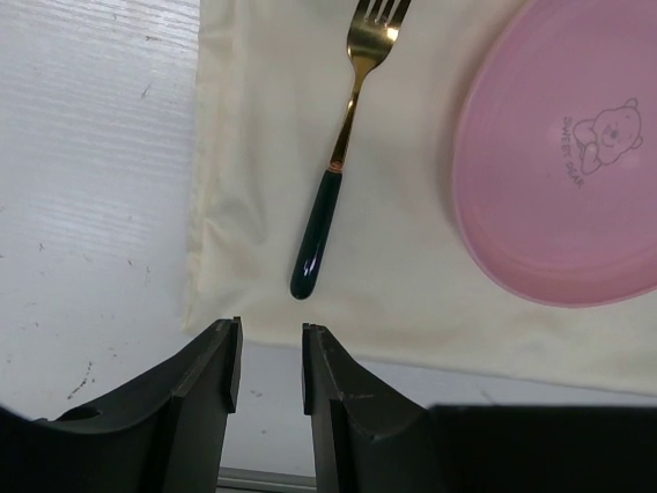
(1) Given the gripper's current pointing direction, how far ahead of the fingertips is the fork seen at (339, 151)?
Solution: Close to 13.3 cm.
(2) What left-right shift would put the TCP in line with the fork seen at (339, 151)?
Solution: 3.4 cm right, more or less.
